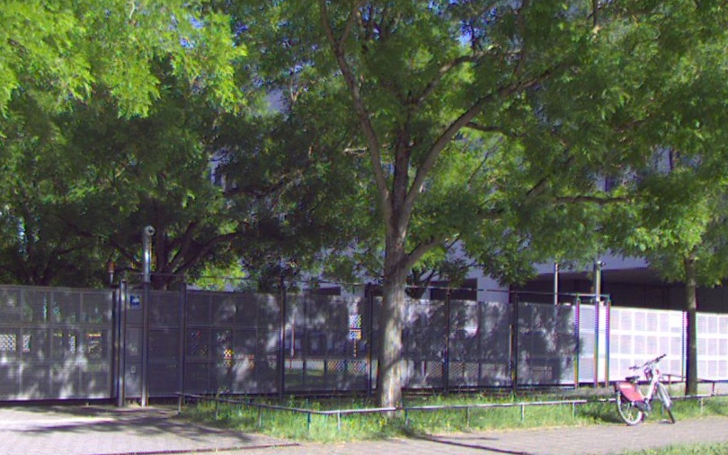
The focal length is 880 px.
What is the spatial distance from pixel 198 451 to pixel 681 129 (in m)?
7.96

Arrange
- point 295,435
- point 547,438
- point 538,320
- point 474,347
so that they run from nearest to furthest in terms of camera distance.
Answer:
point 295,435
point 547,438
point 474,347
point 538,320

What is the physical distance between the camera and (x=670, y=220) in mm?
15703

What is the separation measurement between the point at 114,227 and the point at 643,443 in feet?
38.7

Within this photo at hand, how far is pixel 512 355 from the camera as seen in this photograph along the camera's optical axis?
24089 mm

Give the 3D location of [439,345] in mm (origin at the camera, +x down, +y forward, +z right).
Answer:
(2789, 22251, 1769)

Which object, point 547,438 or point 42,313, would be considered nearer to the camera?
point 547,438

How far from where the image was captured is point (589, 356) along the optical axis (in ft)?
86.3

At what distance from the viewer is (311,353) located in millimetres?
19612

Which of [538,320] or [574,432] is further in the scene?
[538,320]

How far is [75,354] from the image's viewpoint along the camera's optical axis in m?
16.0

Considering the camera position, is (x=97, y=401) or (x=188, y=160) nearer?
(x=97, y=401)

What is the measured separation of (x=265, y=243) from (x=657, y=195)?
11132 mm

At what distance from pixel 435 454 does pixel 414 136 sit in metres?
5.51

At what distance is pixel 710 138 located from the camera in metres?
13.8

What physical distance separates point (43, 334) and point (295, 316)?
5.83 metres

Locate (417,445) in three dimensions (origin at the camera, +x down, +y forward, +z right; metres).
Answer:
(2.71, 11.61, 0.68)

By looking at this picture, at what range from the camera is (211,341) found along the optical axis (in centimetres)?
1790

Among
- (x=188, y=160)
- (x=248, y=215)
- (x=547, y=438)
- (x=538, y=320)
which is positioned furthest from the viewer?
(x=538, y=320)

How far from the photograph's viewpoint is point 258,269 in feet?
82.2

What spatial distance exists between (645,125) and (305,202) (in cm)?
924

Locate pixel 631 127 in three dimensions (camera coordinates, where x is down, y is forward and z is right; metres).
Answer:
(-1.32, 13.96, 3.71)

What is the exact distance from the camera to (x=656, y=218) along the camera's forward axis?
1577 cm
